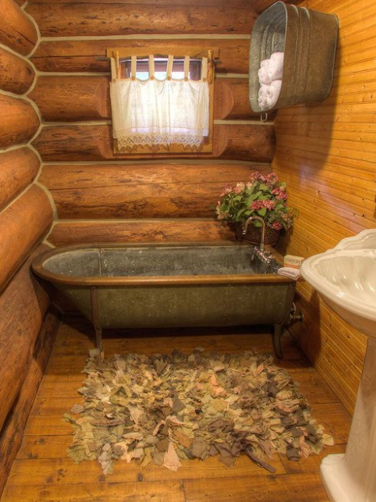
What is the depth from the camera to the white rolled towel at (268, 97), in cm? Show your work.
Edges: (274, 80), (267, 110)
Physical size parallel to the image plane ~ 20.6 cm
Size in pixels = sqrt((274 - 267)**2 + (110 - 80)**2) = 31 px
Focal length ~ 360 px
Distance = focal length * physical size / size in pixels = 360 * 20.6 / 31 = 239.2 cm
